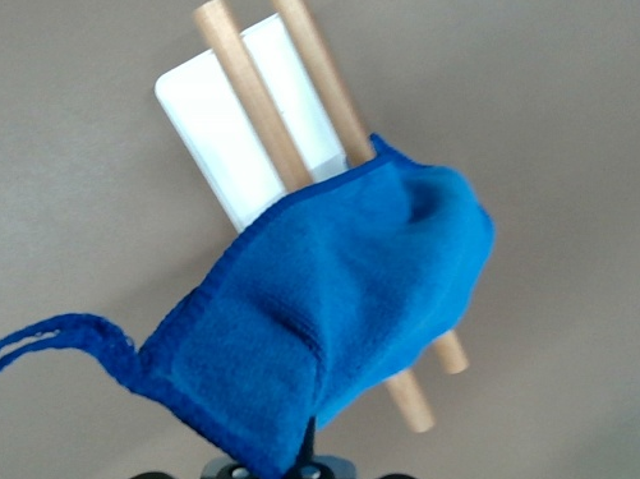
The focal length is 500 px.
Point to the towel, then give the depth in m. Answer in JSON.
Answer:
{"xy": [328, 300], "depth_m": 0.158}

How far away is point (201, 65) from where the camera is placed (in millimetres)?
332

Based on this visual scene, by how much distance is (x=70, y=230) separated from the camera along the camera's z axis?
0.337 metres

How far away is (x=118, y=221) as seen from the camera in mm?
343

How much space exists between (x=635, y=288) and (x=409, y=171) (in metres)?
0.339

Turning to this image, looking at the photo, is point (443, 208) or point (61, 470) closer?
point (443, 208)

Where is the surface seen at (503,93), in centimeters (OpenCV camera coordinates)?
(14.5, -11.4, 39.6)

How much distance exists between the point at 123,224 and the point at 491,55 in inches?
11.89

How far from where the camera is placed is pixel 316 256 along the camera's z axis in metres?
0.172

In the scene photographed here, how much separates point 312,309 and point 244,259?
0.092ft

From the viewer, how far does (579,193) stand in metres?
0.429

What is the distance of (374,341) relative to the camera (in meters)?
0.154

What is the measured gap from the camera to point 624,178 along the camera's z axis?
0.437 metres

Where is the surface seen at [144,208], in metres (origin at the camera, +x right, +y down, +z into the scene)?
(-0.122, -0.021, 0.346)

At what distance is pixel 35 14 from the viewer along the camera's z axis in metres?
0.312

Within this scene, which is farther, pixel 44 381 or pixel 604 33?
pixel 604 33

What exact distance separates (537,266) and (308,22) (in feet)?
0.982

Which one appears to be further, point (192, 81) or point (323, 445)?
point (323, 445)

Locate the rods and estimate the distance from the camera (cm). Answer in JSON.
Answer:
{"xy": [244, 83], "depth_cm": 21.6}
